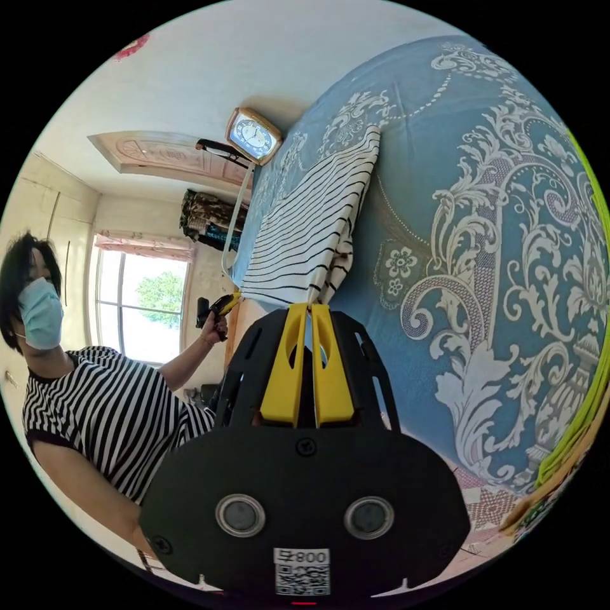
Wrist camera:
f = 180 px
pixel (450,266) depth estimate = 0.14 m.
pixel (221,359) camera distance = 3.57 m.
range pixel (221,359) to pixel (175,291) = 1.72 m.
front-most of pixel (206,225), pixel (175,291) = Pixel (206,225).
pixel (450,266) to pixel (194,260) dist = 3.52 m.
